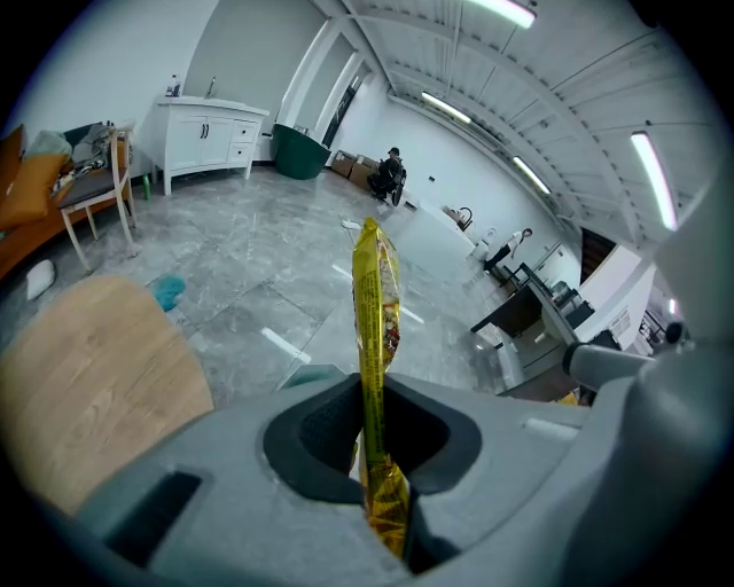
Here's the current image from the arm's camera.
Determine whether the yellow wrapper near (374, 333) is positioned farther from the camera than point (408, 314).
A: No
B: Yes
A
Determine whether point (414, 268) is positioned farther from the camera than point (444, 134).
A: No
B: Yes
A
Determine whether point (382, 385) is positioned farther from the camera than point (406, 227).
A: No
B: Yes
A
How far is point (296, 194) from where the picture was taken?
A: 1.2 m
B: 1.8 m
B
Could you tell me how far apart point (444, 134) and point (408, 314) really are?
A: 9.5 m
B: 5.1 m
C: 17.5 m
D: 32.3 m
B
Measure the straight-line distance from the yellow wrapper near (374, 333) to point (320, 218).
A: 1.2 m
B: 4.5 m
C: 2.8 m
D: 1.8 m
D
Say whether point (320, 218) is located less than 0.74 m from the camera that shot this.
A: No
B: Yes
A
